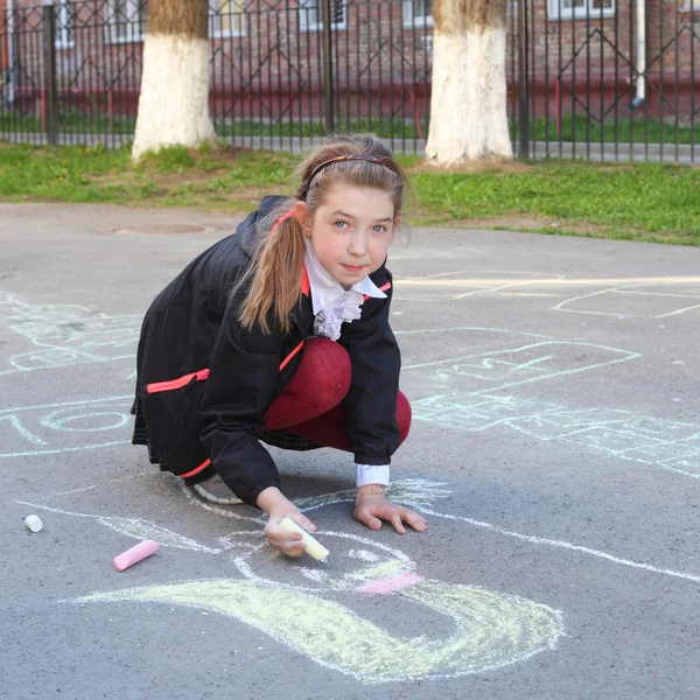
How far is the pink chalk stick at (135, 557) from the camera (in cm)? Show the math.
Edge pixels: (114, 567), (156, 542)
True size ≈ 11.9 cm
Size in pixels = √((156 − 114)² + (567 − 542)²) = 49 px
Focal length ≈ 1220 px
Distance = focal length × true size ÷ size in pixels = 1220 × 11.9 ÷ 49 = 296.3 cm
